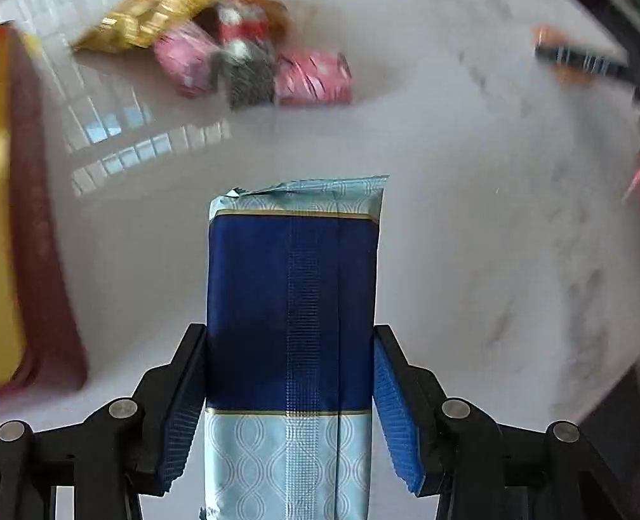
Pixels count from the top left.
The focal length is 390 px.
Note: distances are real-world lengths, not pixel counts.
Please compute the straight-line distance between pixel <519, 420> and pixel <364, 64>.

Around 23.9cm

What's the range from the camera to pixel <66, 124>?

Around 19.4cm

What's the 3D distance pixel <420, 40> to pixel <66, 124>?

Around 26.2cm

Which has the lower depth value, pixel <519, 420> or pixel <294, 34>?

Pixel <519, 420>

